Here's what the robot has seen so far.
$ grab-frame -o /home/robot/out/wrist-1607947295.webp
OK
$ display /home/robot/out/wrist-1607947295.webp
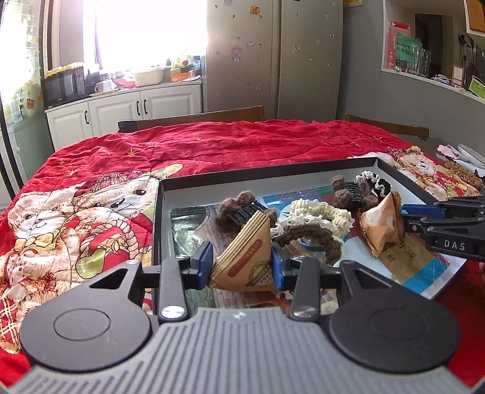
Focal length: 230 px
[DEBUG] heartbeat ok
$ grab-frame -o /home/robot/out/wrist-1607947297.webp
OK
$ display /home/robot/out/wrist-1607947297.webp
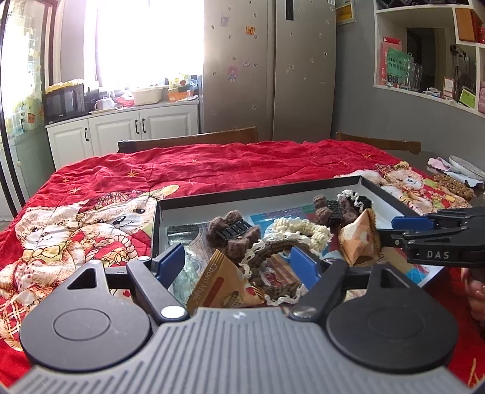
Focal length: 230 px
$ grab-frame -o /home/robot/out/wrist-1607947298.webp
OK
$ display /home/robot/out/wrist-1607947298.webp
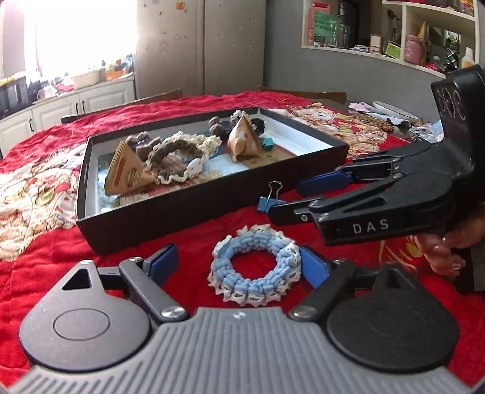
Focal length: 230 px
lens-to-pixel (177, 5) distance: 1.004 metres
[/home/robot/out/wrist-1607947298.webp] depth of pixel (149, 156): 0.261 metres
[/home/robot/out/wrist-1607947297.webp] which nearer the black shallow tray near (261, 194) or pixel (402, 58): The black shallow tray near (261, 194)
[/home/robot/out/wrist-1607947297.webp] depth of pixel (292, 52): 1.217 metres
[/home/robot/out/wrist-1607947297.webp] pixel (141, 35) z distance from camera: 1.600 metres
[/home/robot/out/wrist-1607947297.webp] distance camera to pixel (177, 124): 1.623 metres
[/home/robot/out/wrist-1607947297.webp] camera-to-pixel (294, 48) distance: 1.206 metres
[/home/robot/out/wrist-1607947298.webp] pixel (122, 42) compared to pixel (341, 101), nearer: Pixel (341, 101)
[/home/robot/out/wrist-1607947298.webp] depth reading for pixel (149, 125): 0.334 metres
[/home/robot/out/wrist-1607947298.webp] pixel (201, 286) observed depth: 0.150 metres
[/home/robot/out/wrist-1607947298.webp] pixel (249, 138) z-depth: 0.287 metres
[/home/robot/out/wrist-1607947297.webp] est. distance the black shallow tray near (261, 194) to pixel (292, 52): 1.325 metres
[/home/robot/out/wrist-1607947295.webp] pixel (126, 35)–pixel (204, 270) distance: 2.304 metres
